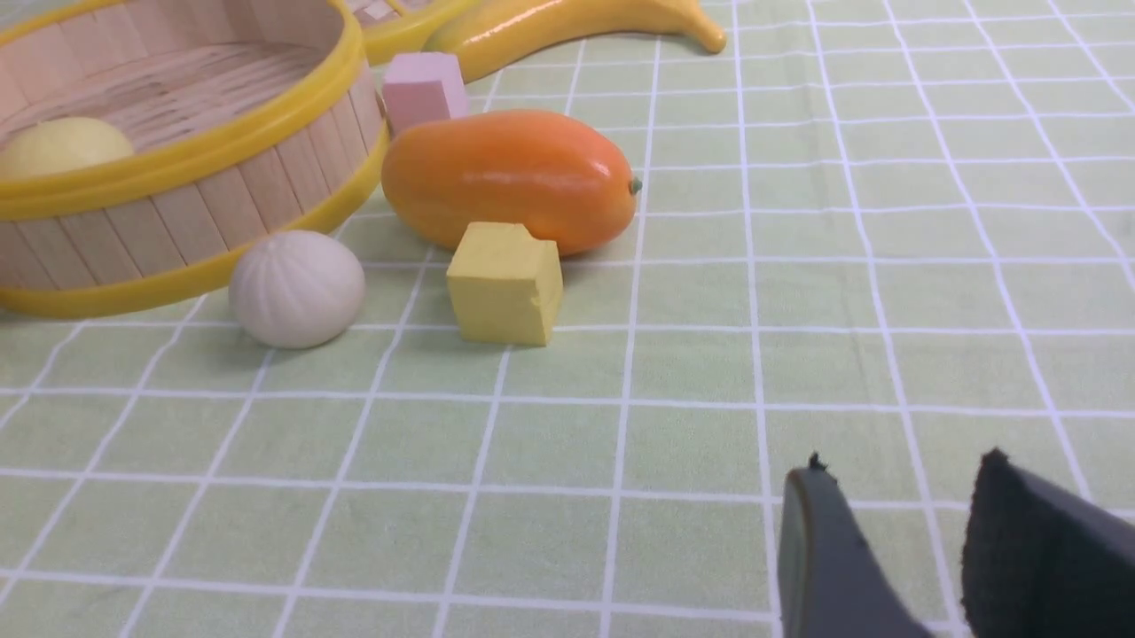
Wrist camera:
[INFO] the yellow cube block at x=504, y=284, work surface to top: 4 centimetres.
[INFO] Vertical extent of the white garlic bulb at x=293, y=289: 4 centimetres.
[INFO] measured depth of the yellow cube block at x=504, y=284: 30 centimetres.
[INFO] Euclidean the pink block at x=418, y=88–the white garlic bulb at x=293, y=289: 15 centimetres.
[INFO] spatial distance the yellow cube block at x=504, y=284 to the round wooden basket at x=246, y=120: 14 centimetres.
